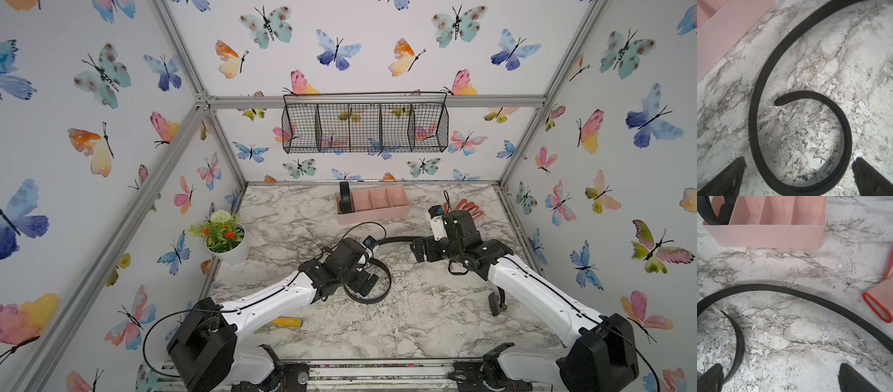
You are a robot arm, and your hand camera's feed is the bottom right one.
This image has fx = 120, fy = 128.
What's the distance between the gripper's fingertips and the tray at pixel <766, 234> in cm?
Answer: 27.6cm.
